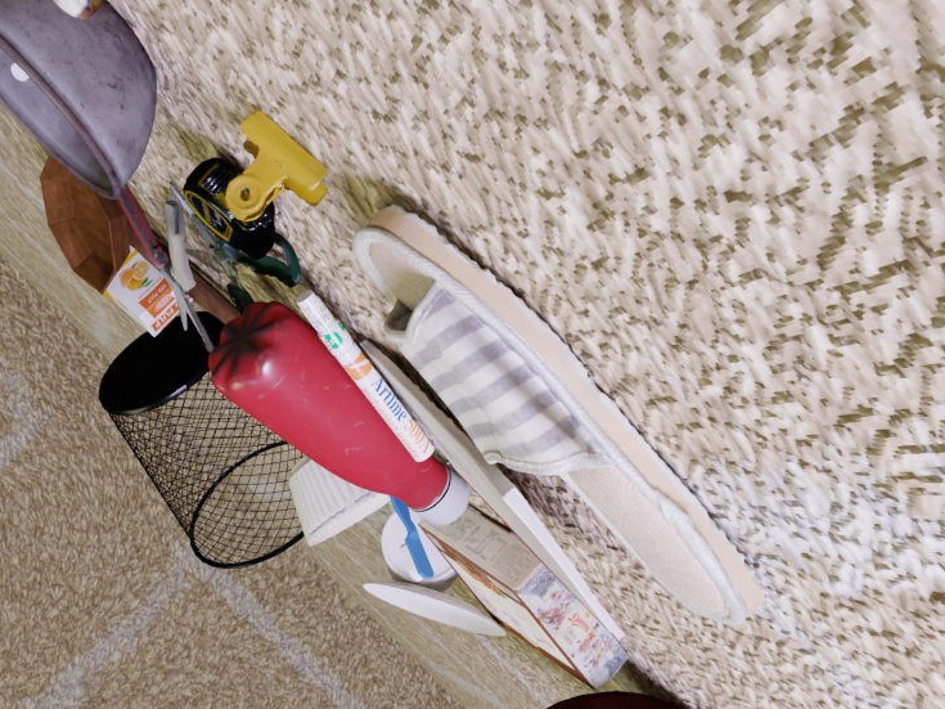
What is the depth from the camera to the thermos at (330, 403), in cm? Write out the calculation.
Opposite edges: (236, 319), (442, 525)
Physical size parallel to the image plane ≈ 20.8 cm
Size in the image = √((442 - 236)² + (525 - 319)²) = 291 px
Focal length ≈ 1180 px
Depth = focal length × physical size / size in the image = 1180 × 20.8 / 291 = 84.3 cm
